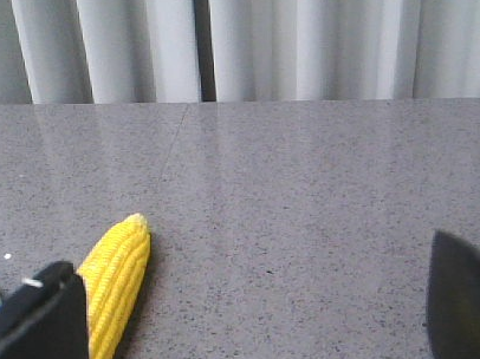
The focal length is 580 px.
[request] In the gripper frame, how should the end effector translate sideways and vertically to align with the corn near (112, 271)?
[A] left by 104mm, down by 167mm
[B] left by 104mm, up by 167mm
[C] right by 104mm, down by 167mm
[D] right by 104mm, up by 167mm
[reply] [A] left by 104mm, down by 167mm
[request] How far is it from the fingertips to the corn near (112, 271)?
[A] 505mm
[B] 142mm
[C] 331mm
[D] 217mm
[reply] [C] 331mm
